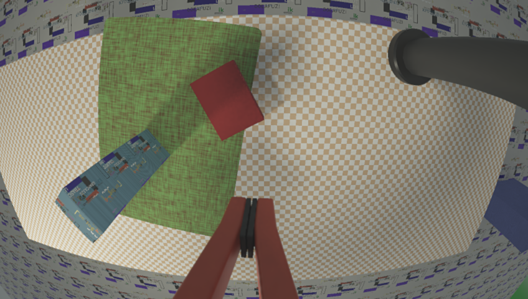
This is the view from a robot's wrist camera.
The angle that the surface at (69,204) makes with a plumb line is 90°.
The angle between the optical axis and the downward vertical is 20°.
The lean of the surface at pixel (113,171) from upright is 0°.
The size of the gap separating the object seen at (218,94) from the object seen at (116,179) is 93 millimeters.
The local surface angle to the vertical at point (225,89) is 90°.
